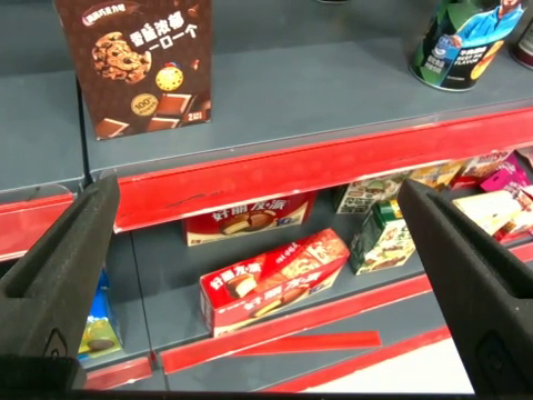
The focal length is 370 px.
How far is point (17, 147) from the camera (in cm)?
27.4
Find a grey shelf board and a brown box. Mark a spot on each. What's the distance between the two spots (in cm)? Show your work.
Grey shelf board: pixel (315, 85), depth ≈ 35.5 cm
Brown box: pixel (138, 39), depth ≈ 23.7 cm
Difference across the image ≈ 14.2 cm
Depth difference = 35.5 − 23.7 = 11.8 cm
Total distance = √(difference across the image² + depth difference²) = √(14.2² + 11.8²) = 18.5 cm
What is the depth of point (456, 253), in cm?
9.1
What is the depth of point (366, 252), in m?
0.722
